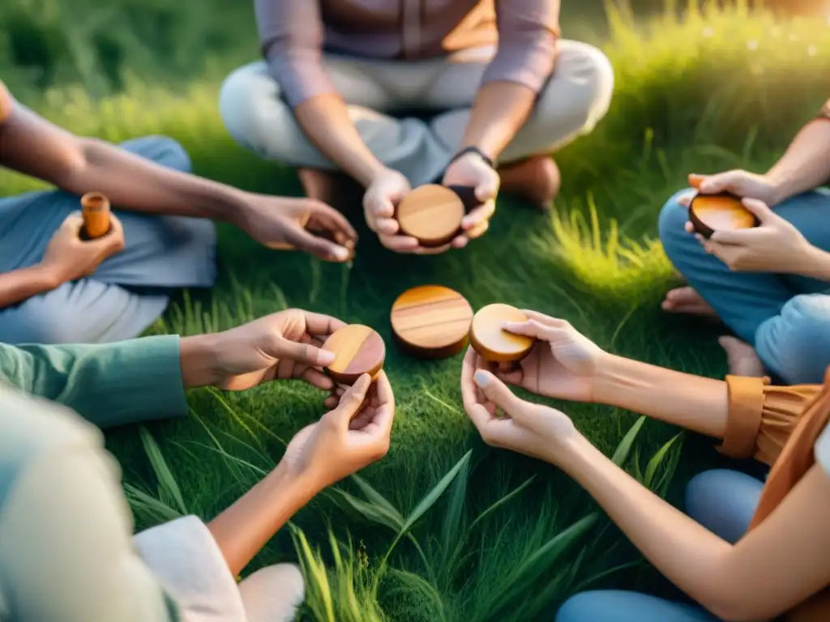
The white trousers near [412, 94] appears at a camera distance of 200 cm.
